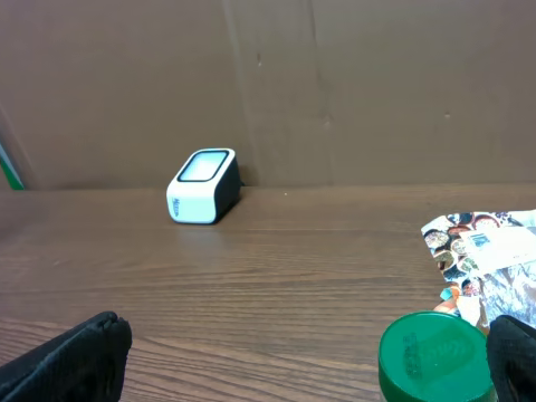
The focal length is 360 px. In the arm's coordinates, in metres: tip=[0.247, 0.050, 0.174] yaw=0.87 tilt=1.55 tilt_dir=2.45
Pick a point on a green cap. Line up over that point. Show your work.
Green cap: pixel (433, 369)
Spot straight below the gripper: below the picture
Error right in the picture ≈ 0.053 m
Error up in the picture ≈ 0.068 m
Picture right, in the arm's axes = (cos(yaw), sin(yaw)) = (cos(0.87), sin(0.87)) = (0.645, 0.764)
Picture up, in the arm's axes = (-sin(yaw), cos(yaw)) = (-0.764, 0.645)
Move = error right * picture right + error up * picture up = 0.053 * (0.645, 0.764) + 0.068 * (-0.764, 0.645) = (-0.018, 0.084) m
Goal = tip + move = (0.247, 0.050) + (-0.018, 0.084) = (0.229, 0.134) m
Length of the move = sqrt((-0.018)^2 + 0.084^2) = 0.086 m
Lined up before the move (within 0.02 m)? 0.086 >= 0.02, so no
